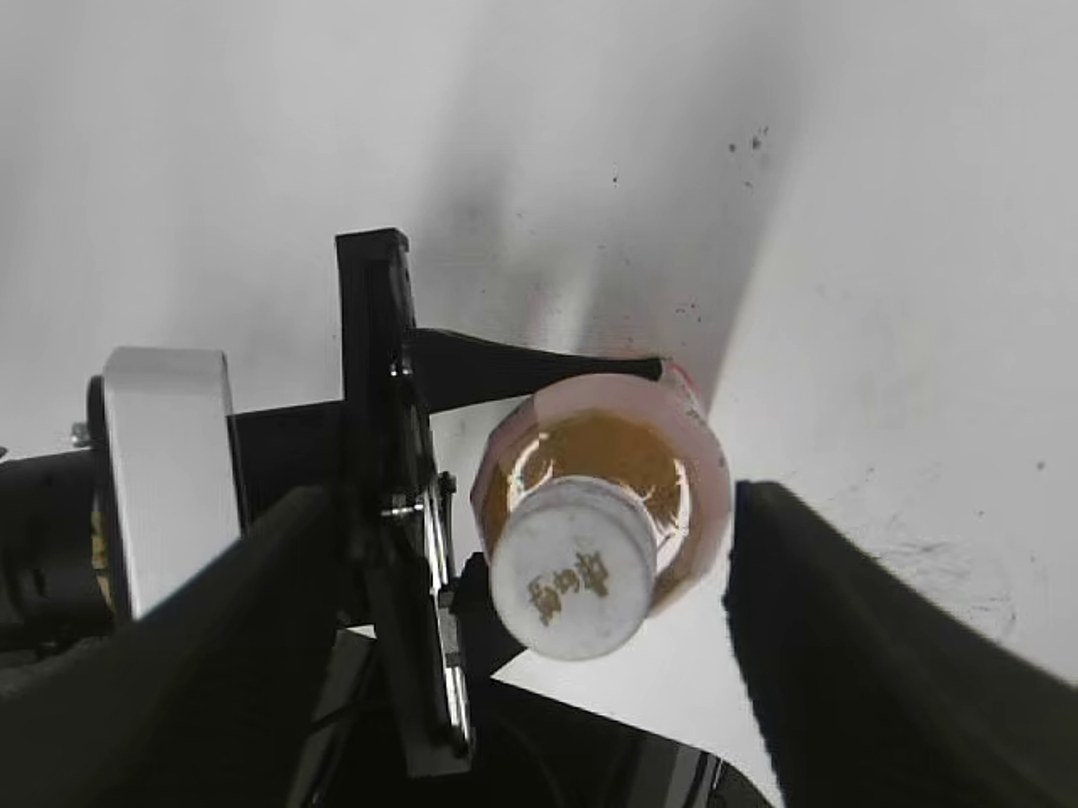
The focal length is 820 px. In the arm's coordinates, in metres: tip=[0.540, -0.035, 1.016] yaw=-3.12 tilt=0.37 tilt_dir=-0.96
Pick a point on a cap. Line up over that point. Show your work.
Cap: pixel (571, 566)
Going straight down, the gripper lands at: (567, 489)
Gap right in the image: about 0.001 m
Gap up in the image: about -0.012 m
Image right, in the arm's axes = (cos(yaw), sin(yaw)) = (cos(-3.12), sin(-3.12)) = (-1.000, -0.022)
Image up, in the arm's axes = (-sin(yaw), cos(yaw)) = (0.022, -1.000)
Move = gap right * image right + gap up * image up = 0.001 * (-1.000, -0.022) + (-0.012) * (0.022, -1.000) = (-0.001, 0.012) m
Goal = tip + move = (0.540, -0.035) + (-0.001, 0.012) = (0.539, -0.023) m
Distance to move = sqrt((-0.001)^2 + 0.012^2) = 0.012 m
Already lined up (within 0.02 m)? 0.012 < 0.02, so yes
